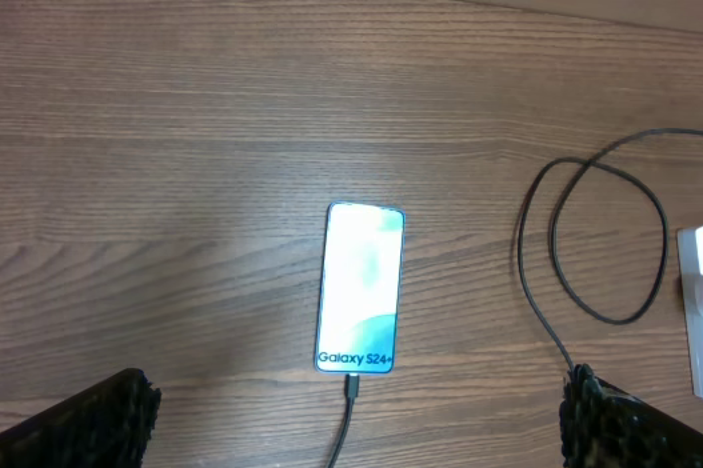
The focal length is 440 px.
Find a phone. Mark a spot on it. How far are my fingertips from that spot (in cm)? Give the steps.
Where the fingertips would meet: at (359, 394), depth ~ 9.5 cm
Phone: at (364, 242), depth ~ 41.6 cm
Forward = object depth - fingertip depth = 41.6 - 9.5 = 32.1 cm
Right of the fingertips ~ 0.2 cm
Down from the fingertips ~ -3.2 cm
Total distance = sqrt(forward**2 + right**2 + down**2) = sqrt(32.1**2 + 0.2**2 + (-3.2)**2) = 32.3 cm
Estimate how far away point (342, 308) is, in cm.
40.6
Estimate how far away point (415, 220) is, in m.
0.44
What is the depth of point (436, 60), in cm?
46.0
